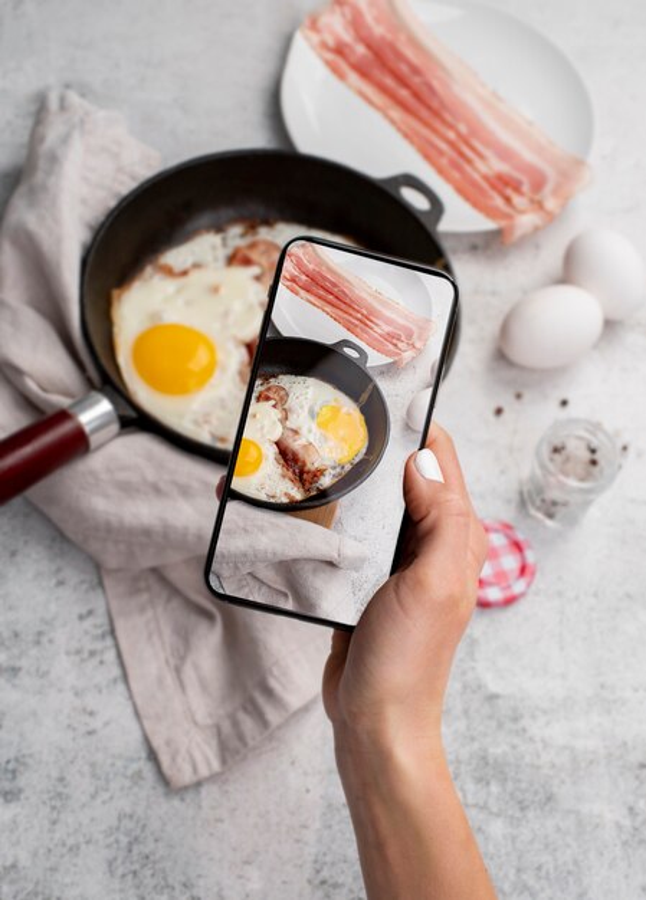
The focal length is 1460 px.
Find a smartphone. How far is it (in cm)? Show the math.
Location: (330, 432)
Opposite edges: (281, 613), (376, 253)
Span in pixels = sqrt((376 - 281)^2 + (613 - 253)^2) = 372 px
True span ≈ 15.8 cm
Distance = focal length * true span / span in pixels = 1460 * 15.8 / 372 = 62.0 cm
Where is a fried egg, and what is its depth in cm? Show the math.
Location: (194, 329)
Opposite edges: (169, 424), (229, 226)
Span in pixels = sqrt((229 - 169)^2 + (424 - 226)^2) = 207 px
True span ≈ 11.7 cm
Distance = focal length * true span / span in pixels = 1460 * 11.7 / 207 = 82.5 cm
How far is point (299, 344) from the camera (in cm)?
62.1
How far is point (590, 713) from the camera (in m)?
0.79
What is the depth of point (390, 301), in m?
0.62
